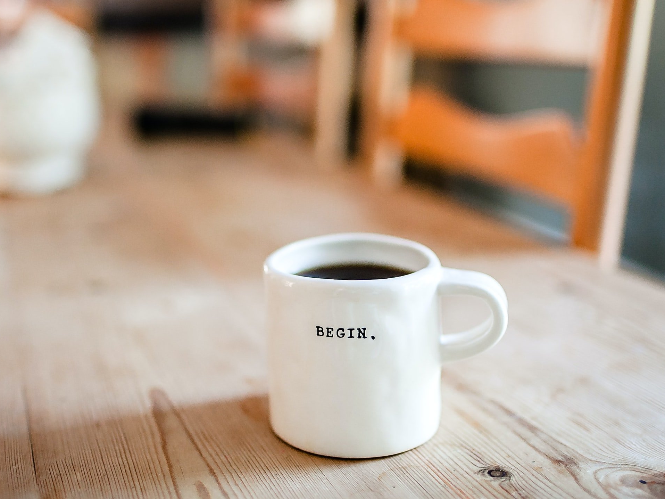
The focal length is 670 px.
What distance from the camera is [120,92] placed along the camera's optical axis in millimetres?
2565

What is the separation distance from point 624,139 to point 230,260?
0.47 metres

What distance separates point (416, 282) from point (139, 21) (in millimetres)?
2144

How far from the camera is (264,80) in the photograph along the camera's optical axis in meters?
1.83

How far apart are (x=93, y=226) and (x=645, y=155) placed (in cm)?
73

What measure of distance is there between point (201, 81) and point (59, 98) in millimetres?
1340

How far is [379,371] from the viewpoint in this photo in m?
0.38

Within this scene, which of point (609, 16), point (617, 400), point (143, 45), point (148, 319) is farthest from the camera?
point (143, 45)

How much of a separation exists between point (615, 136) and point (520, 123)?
0.56 feet

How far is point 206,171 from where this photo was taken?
1.34 meters

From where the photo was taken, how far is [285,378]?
404 millimetres

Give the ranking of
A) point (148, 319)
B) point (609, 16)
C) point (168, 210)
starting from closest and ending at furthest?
1. point (148, 319)
2. point (609, 16)
3. point (168, 210)

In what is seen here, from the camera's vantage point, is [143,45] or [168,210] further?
[143,45]

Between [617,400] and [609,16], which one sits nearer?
[617,400]

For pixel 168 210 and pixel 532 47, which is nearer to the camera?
pixel 532 47

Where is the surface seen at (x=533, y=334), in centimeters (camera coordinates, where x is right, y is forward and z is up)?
(18, 60, -7)

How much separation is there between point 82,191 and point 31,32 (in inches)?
11.2

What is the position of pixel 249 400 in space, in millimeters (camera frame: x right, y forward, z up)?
(-60, 481, -109)

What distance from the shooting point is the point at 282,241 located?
88 centimetres

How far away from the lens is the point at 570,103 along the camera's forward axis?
0.93m

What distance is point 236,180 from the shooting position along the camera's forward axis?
1.26m

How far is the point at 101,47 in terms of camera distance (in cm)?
248

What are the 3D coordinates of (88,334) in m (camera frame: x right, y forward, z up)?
(-0.22, 0.60, -0.08)
